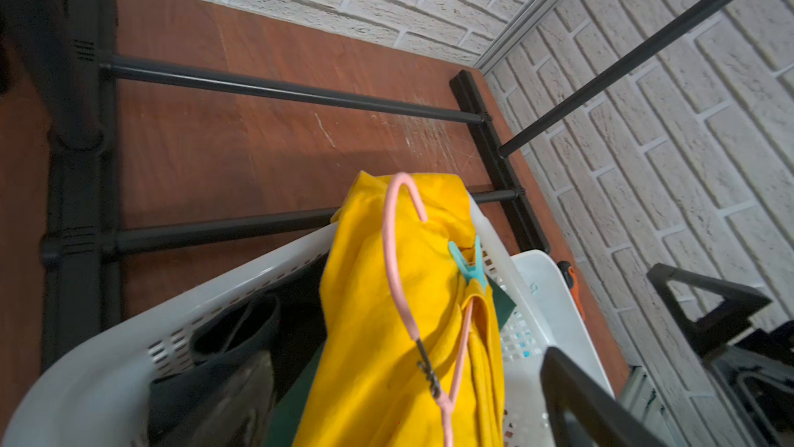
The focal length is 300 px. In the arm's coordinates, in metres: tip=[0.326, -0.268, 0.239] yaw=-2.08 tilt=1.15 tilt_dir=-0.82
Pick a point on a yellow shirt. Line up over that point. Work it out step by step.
Yellow shirt: pixel (370, 403)
Spot straight below the gripper: (319, 374)
Offset right in the picture ~ 0.023 m
Offset up in the picture ~ -0.012 m
Picture right, in the arm's axes = (cos(yaw), sin(yaw)) = (cos(-2.08), sin(-2.08)) = (-0.487, -0.873)
Picture up, in the arm's axes = (-sin(yaw), cos(yaw)) = (0.873, -0.487)
Move = offset right * picture right + offset up * picture up = 0.023 * (-0.487, -0.873) + (-0.012) * (0.873, -0.487) = (-0.022, -0.014) m
Target = tip + move = (0.326, -0.268) + (-0.022, -0.014) = (0.304, -0.282) m
Length of the move = sqrt((-0.022)**2 + (-0.014)**2) = 0.026 m
Already lined up (within 0.02 m)? 0.026 >= 0.02, so no
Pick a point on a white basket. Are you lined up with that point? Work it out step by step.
White basket: pixel (84, 405)
Spot straight below the gripper: (319, 374)
Offset right in the picture ~ -0.093 m
Offset up in the picture ~ -0.012 m
Picture right, in the arm's axes = (cos(yaw), sin(yaw)) = (cos(-2.08), sin(-2.08)) = (-0.487, -0.873)
Picture up, in the arm's axes = (-sin(yaw), cos(yaw)) = (0.873, -0.487)
Move = offset right * picture right + offset up * picture up = -0.093 * (-0.487, -0.873) + (-0.012) * (0.873, -0.487) = (0.035, 0.087) m
Target = tip + move = (0.326, -0.268) + (0.035, 0.087) = (0.361, -0.181) m
Length of the move = sqrt(0.035**2 + 0.087**2) = 0.094 m
Lined up (within 0.02 m)? 0.094 >= 0.02, so no
